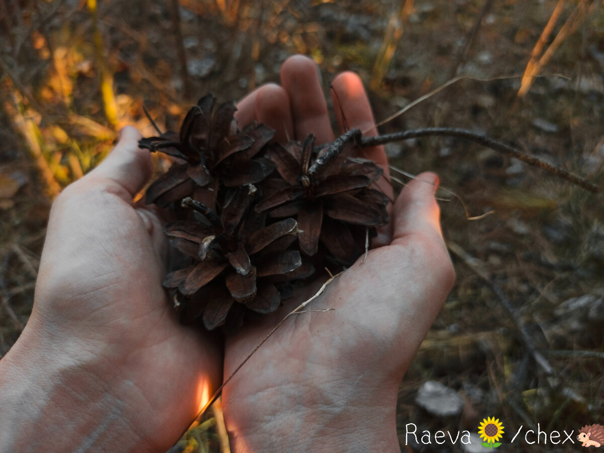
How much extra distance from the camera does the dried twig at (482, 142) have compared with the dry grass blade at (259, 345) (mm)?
48mm
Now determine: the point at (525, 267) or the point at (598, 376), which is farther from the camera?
the point at (525, 267)
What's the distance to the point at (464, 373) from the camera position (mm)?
374mm
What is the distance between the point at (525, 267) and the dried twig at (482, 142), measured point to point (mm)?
144mm
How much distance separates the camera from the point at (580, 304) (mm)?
379mm
